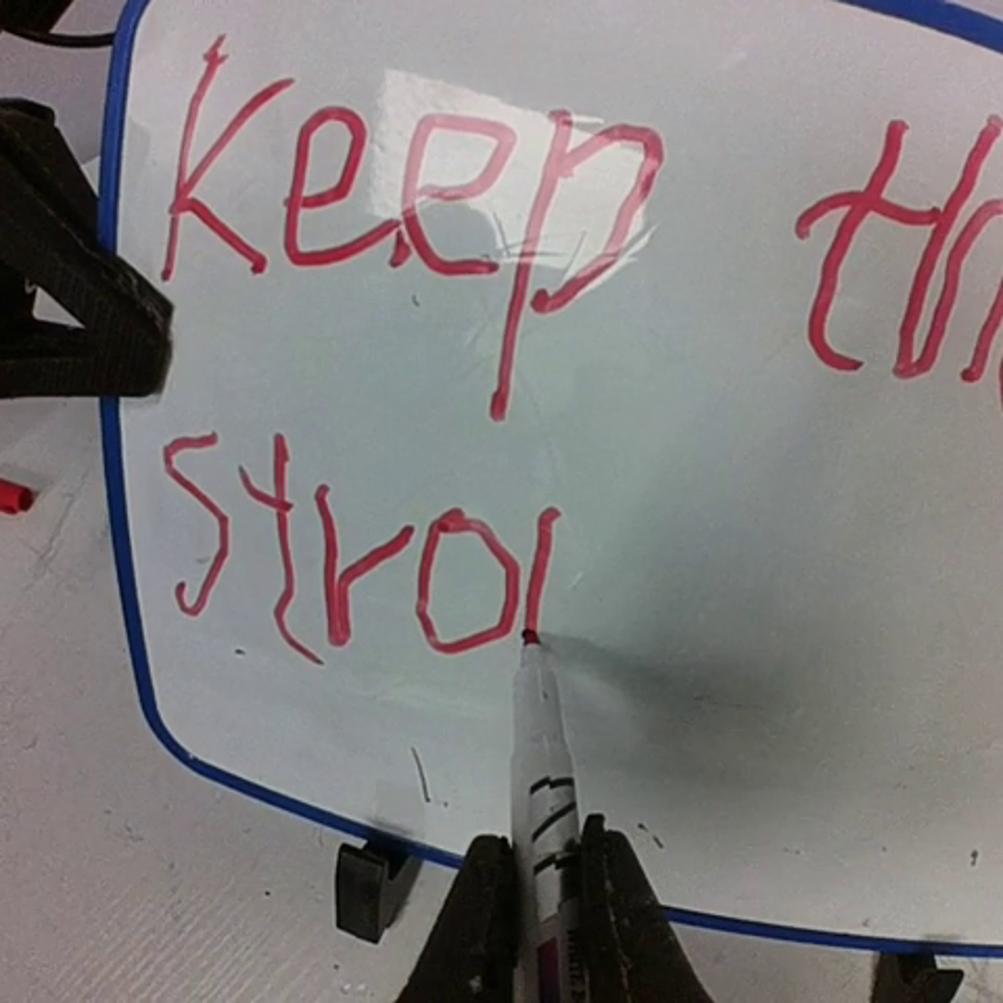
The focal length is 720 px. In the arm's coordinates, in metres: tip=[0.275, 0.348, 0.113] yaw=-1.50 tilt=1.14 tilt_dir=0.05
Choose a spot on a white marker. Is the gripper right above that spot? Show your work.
White marker: pixel (544, 753)
Spot straight below the gripper: (559, 869)
Offset right in the picture ≈ -0.003 m
Offset up in the picture ≈ 0.020 m
Picture right, in the arm's axes = (cos(yaw), sin(yaw)) = (cos(-1.50), sin(-1.50)) = (0.071, -0.997)
Picture up, in the arm's axes = (-sin(yaw), cos(yaw)) = (0.997, 0.071)
Move = offset right × picture right + offset up × picture up = -0.003 × (0.071, -0.997) + 0.020 × (0.997, 0.071) = (0.020, 0.004) m
Goal = tip + move = (0.275, 0.348) + (0.020, 0.004) = (0.295, 0.352) m
Distance to move = √(0.020² + 0.004²) = 0.02040 m
Lined up (within 0.02 m)? 0.02040 ≥ 0.02, so no
